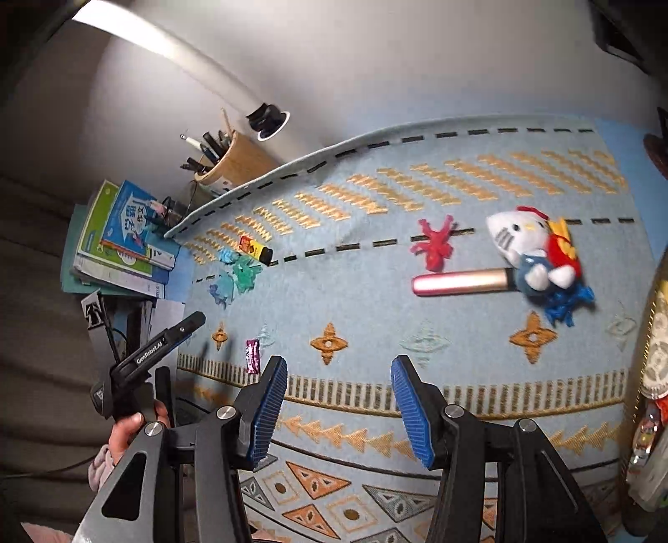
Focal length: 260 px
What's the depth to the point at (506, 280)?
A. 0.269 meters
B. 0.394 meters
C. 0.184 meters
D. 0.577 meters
C
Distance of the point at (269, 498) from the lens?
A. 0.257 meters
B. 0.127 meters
A
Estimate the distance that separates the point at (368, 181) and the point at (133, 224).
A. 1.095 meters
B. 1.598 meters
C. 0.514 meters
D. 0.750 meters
C
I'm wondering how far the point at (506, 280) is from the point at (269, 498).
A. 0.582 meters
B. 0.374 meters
B
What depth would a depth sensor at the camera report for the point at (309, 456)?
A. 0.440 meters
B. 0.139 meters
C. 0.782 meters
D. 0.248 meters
D
